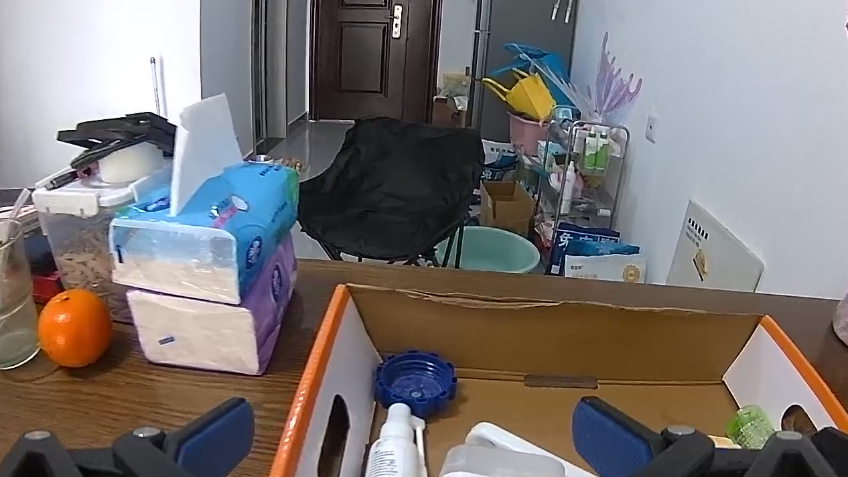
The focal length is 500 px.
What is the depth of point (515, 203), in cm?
213.2
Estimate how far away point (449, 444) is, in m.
0.30
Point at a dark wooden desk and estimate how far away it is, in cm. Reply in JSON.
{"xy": [16, 421], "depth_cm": 26.8}
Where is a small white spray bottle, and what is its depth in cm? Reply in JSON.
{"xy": [393, 467], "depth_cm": 24.8}
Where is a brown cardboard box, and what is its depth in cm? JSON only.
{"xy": [551, 347], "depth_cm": 34.8}
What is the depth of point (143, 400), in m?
0.31
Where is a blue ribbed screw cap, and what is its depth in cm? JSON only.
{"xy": [415, 374], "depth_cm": 33.2}
